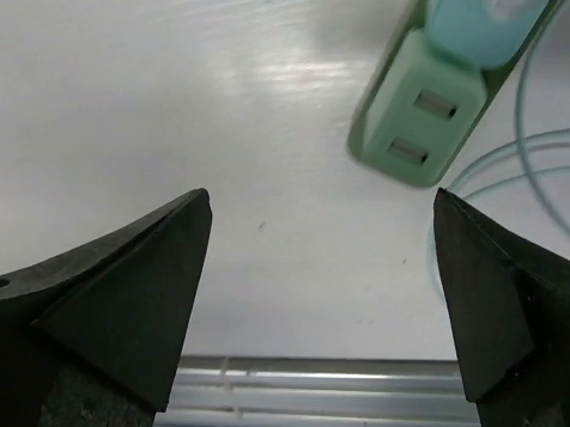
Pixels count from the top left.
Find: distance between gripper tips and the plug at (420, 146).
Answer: 0.060 meters
